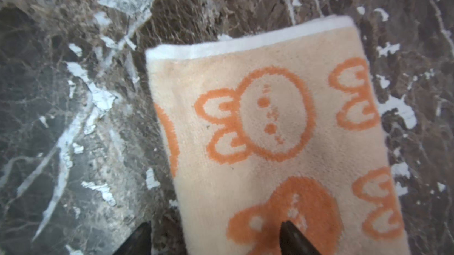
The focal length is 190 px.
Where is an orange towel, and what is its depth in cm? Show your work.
Pixel: (267, 111)
Edges: (176, 192), (384, 146)
Size in the image = sqrt((384 - 176)^2 + (192 - 146)^2) = 213 px
Real size: about 12.1 cm
Depth = focal length * real size / size in the image = 190 * 12.1 / 213 = 10.8 cm
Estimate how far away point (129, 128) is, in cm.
10.4
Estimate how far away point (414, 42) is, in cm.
14.0
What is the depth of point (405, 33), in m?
0.14
